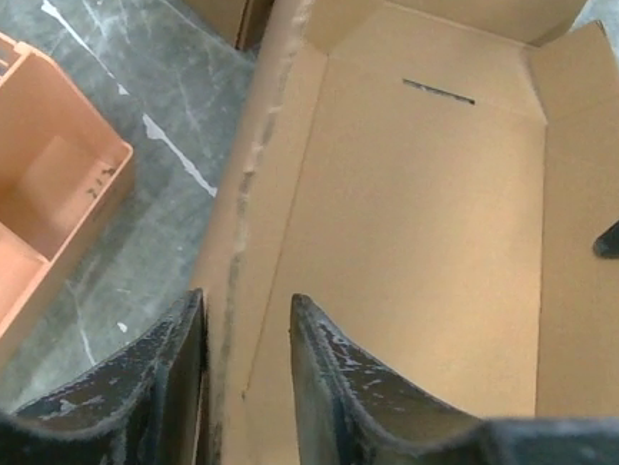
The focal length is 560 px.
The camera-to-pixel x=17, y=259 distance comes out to 0.299 m.
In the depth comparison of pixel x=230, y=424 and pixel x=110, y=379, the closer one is pixel x=110, y=379.
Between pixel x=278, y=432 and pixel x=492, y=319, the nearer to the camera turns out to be pixel x=278, y=432.
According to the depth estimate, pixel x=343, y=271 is 0.376 m from the camera.
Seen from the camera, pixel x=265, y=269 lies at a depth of 0.361 m.
